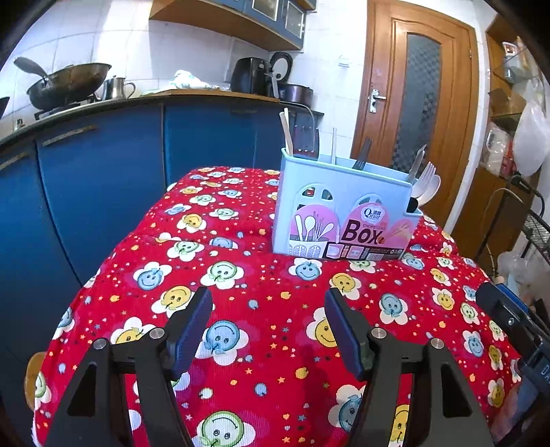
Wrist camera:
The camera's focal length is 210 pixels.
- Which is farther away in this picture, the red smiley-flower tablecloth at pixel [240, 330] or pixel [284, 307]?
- Pixel [284, 307].
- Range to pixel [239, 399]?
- 105 mm.
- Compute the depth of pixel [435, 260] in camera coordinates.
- 247 mm.
